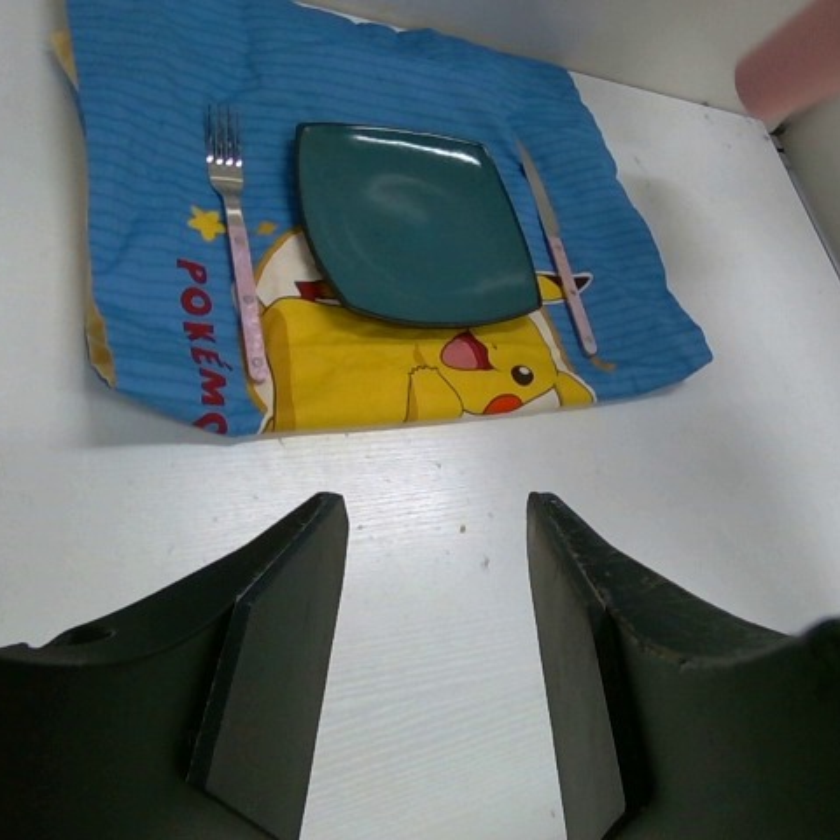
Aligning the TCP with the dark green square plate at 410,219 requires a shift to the left.
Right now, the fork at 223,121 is 44 cm from the gripper tips.
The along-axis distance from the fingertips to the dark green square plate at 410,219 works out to 37 cm.
